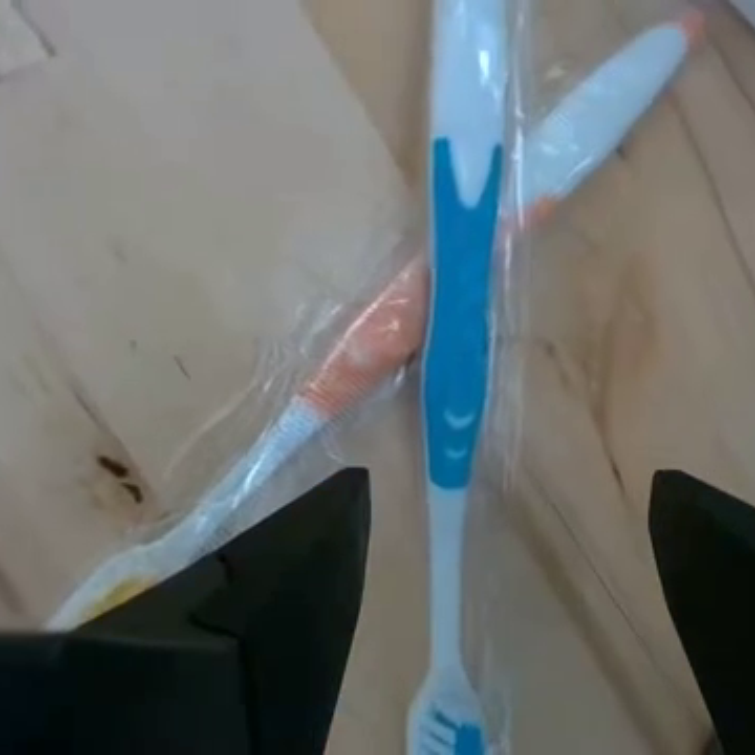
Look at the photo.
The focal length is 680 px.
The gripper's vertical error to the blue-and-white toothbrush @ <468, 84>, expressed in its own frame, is 6 centimeters up.
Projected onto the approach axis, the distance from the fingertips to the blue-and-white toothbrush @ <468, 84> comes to 4 centimeters.
